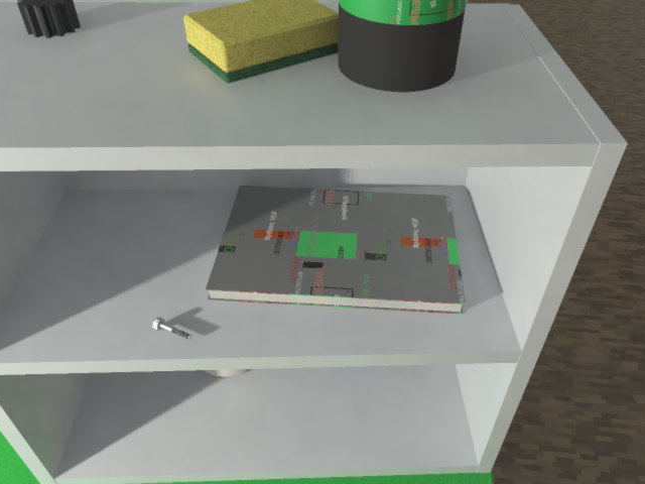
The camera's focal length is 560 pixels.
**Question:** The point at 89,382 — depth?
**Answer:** Approximately 60.5 centimeters.

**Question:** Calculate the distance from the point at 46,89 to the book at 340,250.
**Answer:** Approximately 24.6 centimeters.

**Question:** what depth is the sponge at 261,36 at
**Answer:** Approximately 33.5 centimeters.

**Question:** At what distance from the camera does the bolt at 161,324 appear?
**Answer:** Approximately 42.4 centimeters.

